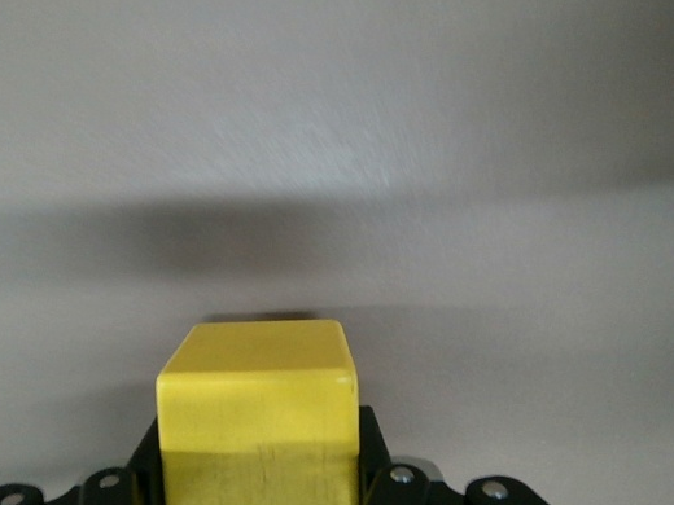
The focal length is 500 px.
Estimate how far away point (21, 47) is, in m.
0.18
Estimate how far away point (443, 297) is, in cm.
18.9
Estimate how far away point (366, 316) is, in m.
0.19
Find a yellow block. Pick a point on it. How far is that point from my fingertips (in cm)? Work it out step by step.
Where the fingertips would meet: pixel (267, 430), depth ≈ 16.4 cm
Yellow block: pixel (258, 395), depth ≈ 11.9 cm
Ahead = object depth − fingertip depth = 11.9 − 16.4 = -4.5 cm
Right of the fingertips ≈ 0.1 cm
Down from the fingertips ≈ -2.5 cm
Straight-line distance = √(ahead² + right² + down²) = √((-4.5)² + 0.1² + (-2.5)²) = 5.1 cm
